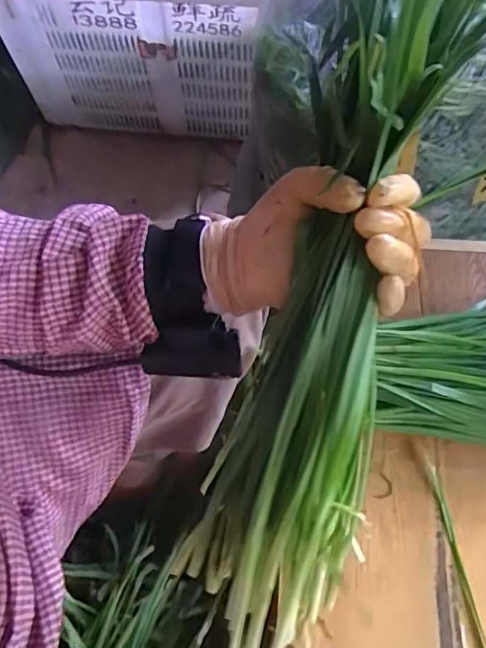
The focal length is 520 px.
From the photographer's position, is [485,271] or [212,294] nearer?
[212,294]

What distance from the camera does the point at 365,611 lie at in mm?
486

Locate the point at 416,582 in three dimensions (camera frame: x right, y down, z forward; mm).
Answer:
(155, 229, 490)

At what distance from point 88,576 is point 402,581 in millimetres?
325

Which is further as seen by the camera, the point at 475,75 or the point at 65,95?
the point at 65,95

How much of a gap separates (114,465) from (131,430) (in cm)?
3.7

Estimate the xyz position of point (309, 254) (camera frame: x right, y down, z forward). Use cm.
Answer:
(4.0, -4.3, 30.8)

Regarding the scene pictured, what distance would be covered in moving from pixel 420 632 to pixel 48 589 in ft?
1.031

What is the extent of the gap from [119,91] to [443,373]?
796mm

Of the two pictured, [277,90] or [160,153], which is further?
[160,153]

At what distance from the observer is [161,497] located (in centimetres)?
72.7

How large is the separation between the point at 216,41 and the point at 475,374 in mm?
669

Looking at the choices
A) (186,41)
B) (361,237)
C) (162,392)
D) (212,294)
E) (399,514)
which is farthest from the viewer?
(186,41)

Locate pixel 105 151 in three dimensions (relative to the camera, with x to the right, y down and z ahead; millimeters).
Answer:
(-302, -379, 1099)

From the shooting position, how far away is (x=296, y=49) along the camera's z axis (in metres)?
0.519

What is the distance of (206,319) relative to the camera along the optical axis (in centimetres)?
36.1

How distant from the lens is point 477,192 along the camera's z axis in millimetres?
637

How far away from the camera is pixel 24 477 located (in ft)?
1.349

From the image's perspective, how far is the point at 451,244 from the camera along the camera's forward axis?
25.83 inches

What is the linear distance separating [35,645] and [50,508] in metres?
0.093

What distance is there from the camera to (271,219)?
1.071 ft

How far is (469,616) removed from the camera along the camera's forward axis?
480 mm

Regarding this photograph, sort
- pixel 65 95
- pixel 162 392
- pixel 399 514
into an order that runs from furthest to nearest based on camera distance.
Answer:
pixel 65 95 → pixel 399 514 → pixel 162 392
